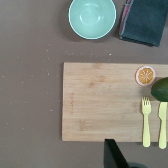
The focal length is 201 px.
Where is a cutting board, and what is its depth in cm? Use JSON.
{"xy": [100, 100], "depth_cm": 57.9}
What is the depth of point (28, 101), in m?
0.594
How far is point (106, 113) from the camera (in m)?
0.586
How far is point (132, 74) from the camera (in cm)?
56.6
